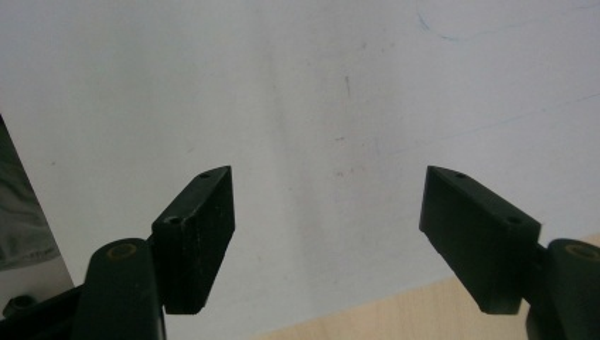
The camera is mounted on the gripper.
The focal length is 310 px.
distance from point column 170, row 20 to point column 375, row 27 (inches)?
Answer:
~5.7 inches
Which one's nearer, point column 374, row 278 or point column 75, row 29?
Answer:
point column 75, row 29
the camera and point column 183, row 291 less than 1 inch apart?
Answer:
nope
